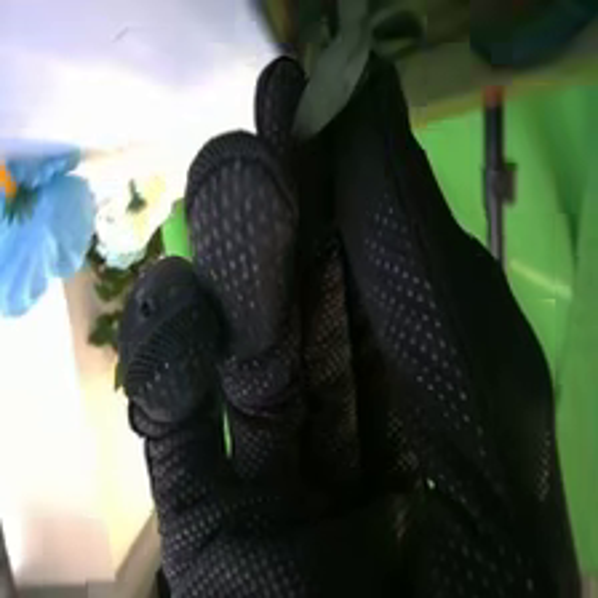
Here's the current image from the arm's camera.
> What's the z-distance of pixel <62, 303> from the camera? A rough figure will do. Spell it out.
two hundred forty-five centimetres
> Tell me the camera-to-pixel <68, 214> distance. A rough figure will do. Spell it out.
twelve centimetres
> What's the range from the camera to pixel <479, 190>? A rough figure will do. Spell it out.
one hundred seventeen centimetres
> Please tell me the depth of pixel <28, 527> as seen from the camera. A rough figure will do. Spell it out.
two hundred eighty-five centimetres
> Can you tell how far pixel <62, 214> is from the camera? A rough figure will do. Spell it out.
twelve centimetres
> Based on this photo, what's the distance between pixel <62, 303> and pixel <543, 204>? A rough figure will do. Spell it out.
three hundred eighteen centimetres
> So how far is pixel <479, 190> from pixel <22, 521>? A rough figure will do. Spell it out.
four hundred two centimetres
